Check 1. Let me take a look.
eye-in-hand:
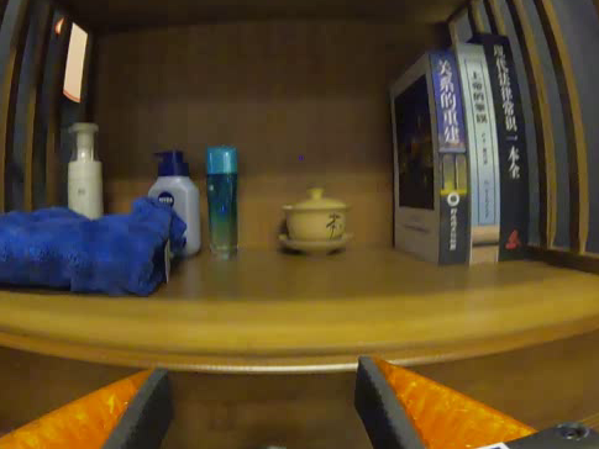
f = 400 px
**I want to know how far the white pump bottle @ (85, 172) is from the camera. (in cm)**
44.6 cm

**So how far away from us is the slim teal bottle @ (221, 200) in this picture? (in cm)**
47.2 cm

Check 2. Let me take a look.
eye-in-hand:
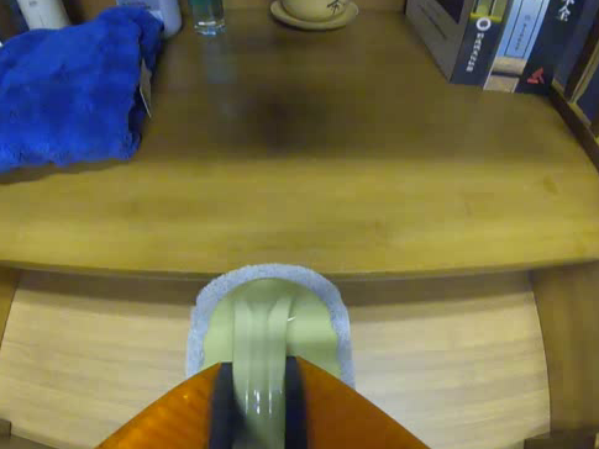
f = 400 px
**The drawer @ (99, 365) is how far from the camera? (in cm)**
29.2 cm

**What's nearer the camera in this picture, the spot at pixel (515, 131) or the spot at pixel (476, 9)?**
The spot at pixel (476, 9)

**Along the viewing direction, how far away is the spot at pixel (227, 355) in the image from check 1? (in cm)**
17.2 cm

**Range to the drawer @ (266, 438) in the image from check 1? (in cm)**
16.6 cm

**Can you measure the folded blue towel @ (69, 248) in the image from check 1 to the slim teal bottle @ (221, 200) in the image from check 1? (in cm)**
23.7 cm

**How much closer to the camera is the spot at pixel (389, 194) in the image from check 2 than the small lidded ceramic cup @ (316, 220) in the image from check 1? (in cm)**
21.7 cm

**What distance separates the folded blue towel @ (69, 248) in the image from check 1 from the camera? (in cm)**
25.1 cm

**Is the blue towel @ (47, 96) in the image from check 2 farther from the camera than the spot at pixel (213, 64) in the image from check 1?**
No

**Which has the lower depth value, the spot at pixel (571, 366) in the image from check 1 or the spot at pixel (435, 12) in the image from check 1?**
The spot at pixel (571, 366) in the image from check 1

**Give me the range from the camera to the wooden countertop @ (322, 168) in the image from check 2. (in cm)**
26.1 cm

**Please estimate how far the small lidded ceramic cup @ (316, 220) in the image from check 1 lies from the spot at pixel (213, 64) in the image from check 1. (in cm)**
29.7 cm

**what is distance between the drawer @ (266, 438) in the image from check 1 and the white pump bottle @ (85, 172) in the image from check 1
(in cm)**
42.1 cm

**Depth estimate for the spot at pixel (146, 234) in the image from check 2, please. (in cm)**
22.9 cm

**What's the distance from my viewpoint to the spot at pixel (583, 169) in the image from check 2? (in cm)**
26.7 cm

